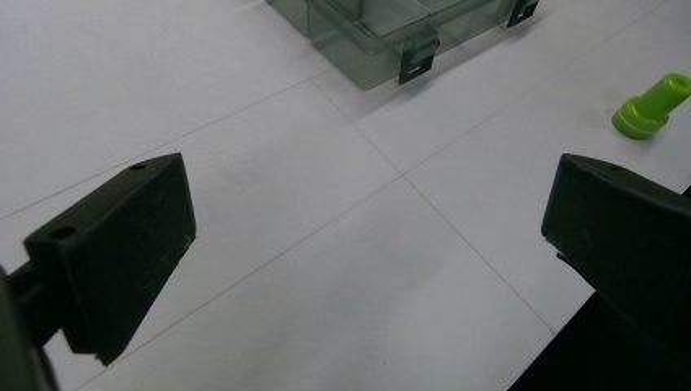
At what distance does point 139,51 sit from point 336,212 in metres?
0.177

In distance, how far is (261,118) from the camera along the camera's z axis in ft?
0.706

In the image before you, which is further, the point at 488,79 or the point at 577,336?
the point at 488,79

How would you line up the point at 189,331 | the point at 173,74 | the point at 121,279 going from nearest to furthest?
the point at 121,279, the point at 189,331, the point at 173,74

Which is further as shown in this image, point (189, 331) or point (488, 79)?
point (488, 79)

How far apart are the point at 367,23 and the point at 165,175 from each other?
0.229 metres

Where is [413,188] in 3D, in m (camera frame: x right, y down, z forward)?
(0.038, -0.004, 0.199)

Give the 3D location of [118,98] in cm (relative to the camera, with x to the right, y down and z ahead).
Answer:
(-13.8, -5.9, 21.3)

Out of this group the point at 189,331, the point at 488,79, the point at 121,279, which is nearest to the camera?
the point at 121,279

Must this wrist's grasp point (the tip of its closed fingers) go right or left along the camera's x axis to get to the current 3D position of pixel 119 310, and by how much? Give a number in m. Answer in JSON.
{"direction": "left", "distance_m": 0.046}

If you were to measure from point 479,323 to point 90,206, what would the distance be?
0.159 metres

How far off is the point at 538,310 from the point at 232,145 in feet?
0.598

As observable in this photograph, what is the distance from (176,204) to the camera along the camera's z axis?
83mm

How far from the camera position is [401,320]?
0.162 meters

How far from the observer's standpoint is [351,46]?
0.701 feet

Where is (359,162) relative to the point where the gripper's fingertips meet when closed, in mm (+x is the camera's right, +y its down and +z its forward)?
(3, -15, 97)

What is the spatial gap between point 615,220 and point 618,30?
32.1 centimetres

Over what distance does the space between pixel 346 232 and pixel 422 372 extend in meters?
0.073

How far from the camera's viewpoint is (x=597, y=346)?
0.163 m

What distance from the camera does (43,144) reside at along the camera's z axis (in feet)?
0.629

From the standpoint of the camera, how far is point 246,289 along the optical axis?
0.163m

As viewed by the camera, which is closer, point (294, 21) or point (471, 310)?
point (471, 310)

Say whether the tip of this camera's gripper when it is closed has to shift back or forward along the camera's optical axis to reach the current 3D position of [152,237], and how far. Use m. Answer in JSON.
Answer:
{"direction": "back", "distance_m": 0.034}

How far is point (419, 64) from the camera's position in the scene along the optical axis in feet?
0.744

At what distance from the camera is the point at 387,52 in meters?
0.209

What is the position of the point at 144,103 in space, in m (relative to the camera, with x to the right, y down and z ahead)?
(-0.122, -0.056, 0.213)

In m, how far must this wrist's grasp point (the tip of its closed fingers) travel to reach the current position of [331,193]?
0.086
